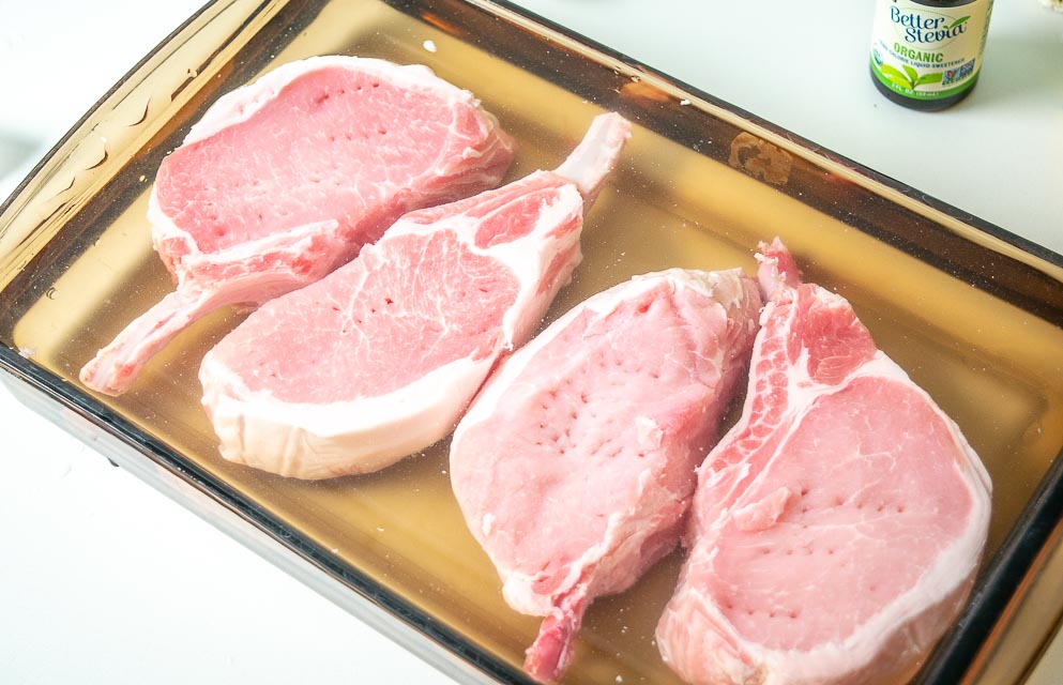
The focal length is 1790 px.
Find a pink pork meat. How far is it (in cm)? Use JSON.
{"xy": [300, 187], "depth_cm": 60.9}
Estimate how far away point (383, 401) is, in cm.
56.7
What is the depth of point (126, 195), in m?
0.623
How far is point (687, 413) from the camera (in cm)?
54.9
